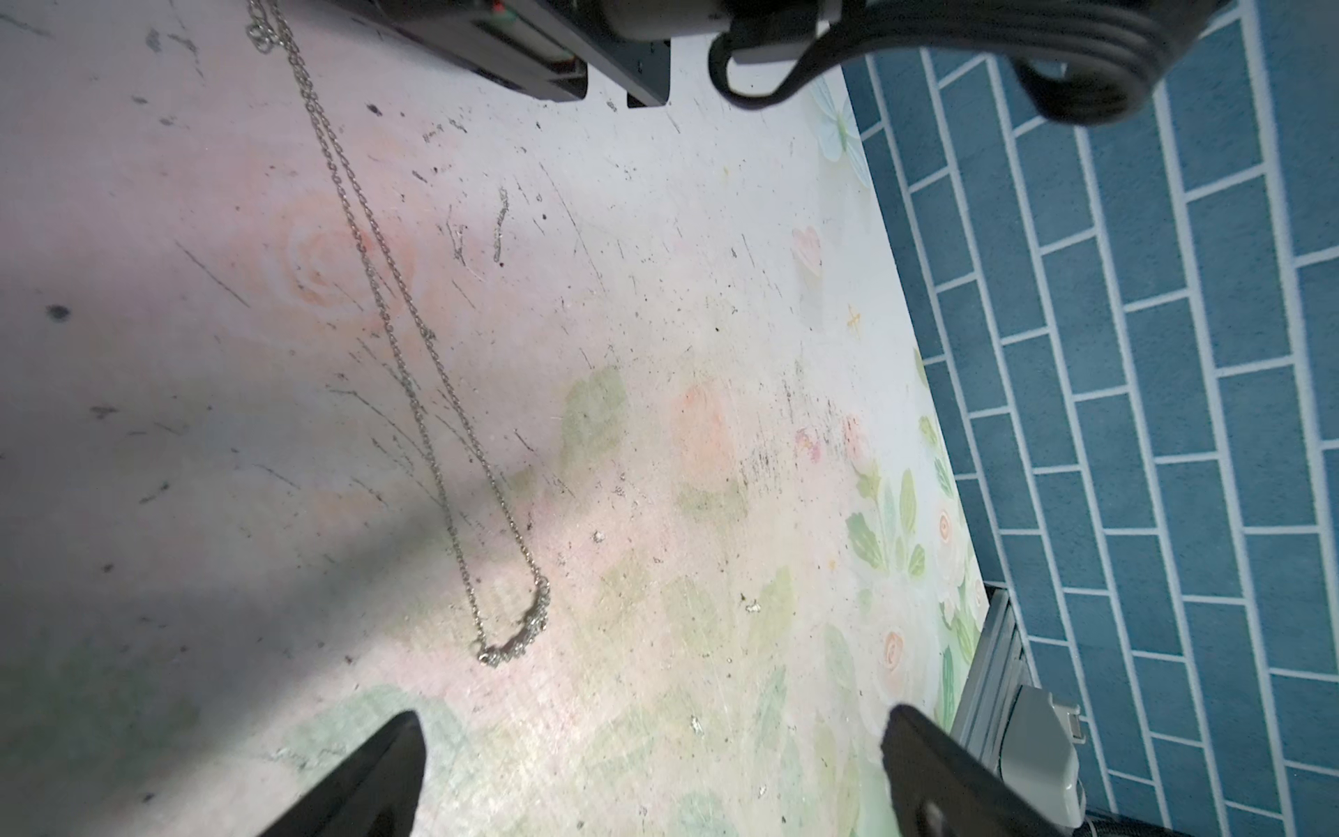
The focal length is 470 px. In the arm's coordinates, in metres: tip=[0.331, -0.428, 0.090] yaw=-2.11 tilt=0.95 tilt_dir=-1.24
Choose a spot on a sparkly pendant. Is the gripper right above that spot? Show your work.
Sparkly pendant: pixel (538, 619)
Where the gripper would land: (499, 657)
Gap right in the picture ≈ 0.012 m
Gap up in the picture ≈ 0.009 m
Picture right, in the arm's axes = (cos(yaw), sin(yaw)) = (cos(-2.11), sin(-2.11)) = (-0.513, -0.858)
Picture up, in the arm's axes = (-sin(yaw), cos(yaw)) = (0.858, -0.513)
Move = gap right × picture right + gap up × picture up = 0.012 × (-0.513, -0.858) + 0.009 × (0.858, -0.513) = (0.002, -0.015) m
New position = tip + move = (0.331, -0.428) + (0.002, -0.015) = (0.333, -0.443) m
Distance to move = √(0.002² + (-0.015)²) = 0.015 m
Lined up (within 0.02 m)? 0.015 < 0.02, so yes
